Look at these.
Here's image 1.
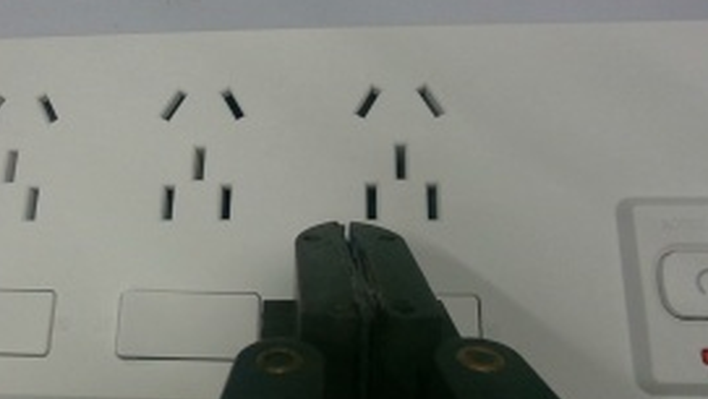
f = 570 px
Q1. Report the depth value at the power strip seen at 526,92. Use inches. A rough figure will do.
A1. 5

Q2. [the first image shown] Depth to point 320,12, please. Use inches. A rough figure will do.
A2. 7

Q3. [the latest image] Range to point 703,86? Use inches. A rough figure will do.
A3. 5

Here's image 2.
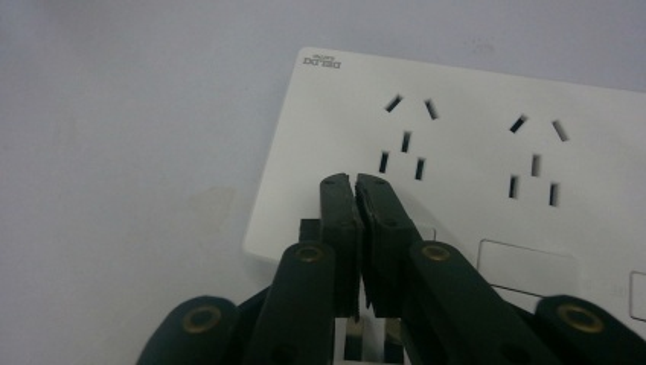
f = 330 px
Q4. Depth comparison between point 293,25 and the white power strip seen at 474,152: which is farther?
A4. point 293,25

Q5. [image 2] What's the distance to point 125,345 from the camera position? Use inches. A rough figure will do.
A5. 5

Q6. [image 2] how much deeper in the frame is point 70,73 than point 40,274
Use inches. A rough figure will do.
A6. 1

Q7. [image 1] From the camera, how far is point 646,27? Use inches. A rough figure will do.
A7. 5

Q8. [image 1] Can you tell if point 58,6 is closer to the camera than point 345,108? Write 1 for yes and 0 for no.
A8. 0

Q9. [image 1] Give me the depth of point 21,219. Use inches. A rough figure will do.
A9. 5

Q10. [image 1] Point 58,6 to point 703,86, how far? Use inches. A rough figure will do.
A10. 7

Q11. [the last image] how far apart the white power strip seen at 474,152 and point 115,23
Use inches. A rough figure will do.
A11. 8

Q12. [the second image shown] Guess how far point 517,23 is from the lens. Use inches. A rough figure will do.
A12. 6

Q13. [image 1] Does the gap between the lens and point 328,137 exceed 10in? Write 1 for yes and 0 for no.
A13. 0

